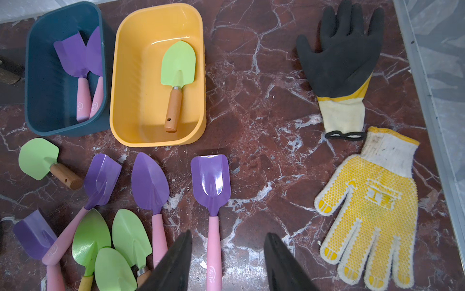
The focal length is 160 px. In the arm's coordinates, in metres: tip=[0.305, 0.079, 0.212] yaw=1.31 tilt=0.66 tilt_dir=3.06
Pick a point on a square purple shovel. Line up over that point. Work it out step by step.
Square purple shovel: pixel (210, 181)
Where the gripper would land: (243, 199)
Error right in the image ~ -0.057 m
Error up in the image ~ 0.029 m
Image right, in the arm's axes = (cos(yaw), sin(yaw)) = (cos(1.31), sin(1.31)) = (0.258, 0.966)
Image up, in the arm's axes = (-sin(yaw), cos(yaw)) = (-0.966, 0.258)
Move = error right * image right + error up * image up = -0.057 * (0.258, 0.966) + 0.029 * (-0.966, 0.258) = (-0.043, -0.048) m
New position = tip + move = (0.305, 0.079) + (-0.043, -0.048) = (0.262, 0.031) m
Distance to move = sqrt((-0.043)**2 + (-0.048)**2) = 0.064 m
Already lined up (within 0.02 m)? 0.064 >= 0.02, so no
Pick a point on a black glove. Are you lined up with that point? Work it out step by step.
Black glove: pixel (339, 55)
Where the gripper would land: (243, 199)
Error right in the image ~ 0.172 m
Error up in the image ~ 0.232 m
Image right, in the arm's axes = (cos(yaw), sin(yaw)) = (cos(1.31), sin(1.31)) = (0.258, 0.966)
Image up, in the arm's axes = (-sin(yaw), cos(yaw)) = (-0.966, 0.258)
Move = error right * image right + error up * image up = 0.172 * (0.258, 0.966) + 0.232 * (-0.966, 0.258) = (-0.180, 0.226) m
New position = tip + move = (0.305, 0.079) + (-0.180, 0.226) = (0.125, 0.305) m
Distance to move = sqrt((-0.180)**2 + 0.226**2) = 0.289 m
Lined up (within 0.02 m)? 0.289 >= 0.02, so no
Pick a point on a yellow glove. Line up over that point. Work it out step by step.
Yellow glove: pixel (370, 206)
Where the gripper would land: (243, 199)
Error right in the image ~ 0.207 m
Error up in the image ~ -0.006 m
Image right, in the arm's axes = (cos(yaw), sin(yaw)) = (cos(1.31), sin(1.31)) = (0.258, 0.966)
Image up, in the arm's axes = (-sin(yaw), cos(yaw)) = (-0.966, 0.258)
Move = error right * image right + error up * image up = 0.207 * (0.258, 0.966) + (-0.006) * (-0.966, 0.258) = (0.059, 0.198) m
New position = tip + move = (0.305, 0.079) + (0.059, 0.198) = (0.364, 0.277) m
Distance to move = sqrt(0.059**2 + 0.198**2) = 0.207 m
Already lined up (within 0.02 m)? 0.207 >= 0.02, so no
